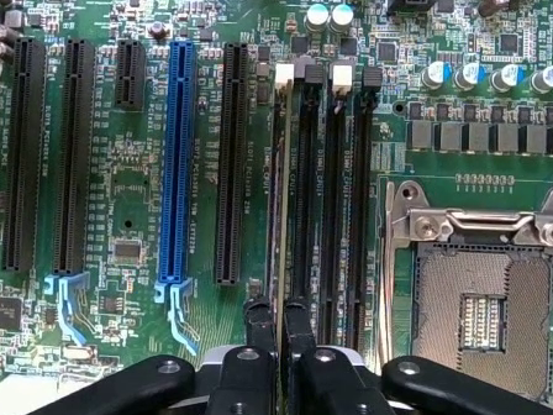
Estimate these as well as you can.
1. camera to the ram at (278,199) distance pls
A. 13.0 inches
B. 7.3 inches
B. 7.3 inches
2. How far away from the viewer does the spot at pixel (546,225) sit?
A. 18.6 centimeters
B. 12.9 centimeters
A. 18.6 centimeters
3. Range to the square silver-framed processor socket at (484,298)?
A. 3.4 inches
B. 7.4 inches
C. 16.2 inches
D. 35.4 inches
B. 7.4 inches
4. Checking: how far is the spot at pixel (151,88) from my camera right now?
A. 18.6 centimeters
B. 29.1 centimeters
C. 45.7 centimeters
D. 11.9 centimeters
A. 18.6 centimeters
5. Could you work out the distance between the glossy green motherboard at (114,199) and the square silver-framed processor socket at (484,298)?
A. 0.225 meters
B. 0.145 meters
B. 0.145 meters
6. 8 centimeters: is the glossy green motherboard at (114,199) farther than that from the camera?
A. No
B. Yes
B. Yes
